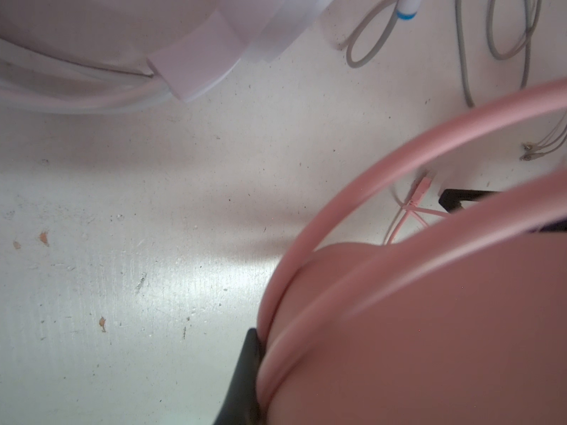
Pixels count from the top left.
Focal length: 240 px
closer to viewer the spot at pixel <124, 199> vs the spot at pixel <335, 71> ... the spot at pixel <124, 199>
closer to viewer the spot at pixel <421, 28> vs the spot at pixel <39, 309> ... the spot at pixel <39, 309>
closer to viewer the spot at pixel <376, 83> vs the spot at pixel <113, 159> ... the spot at pixel <113, 159>
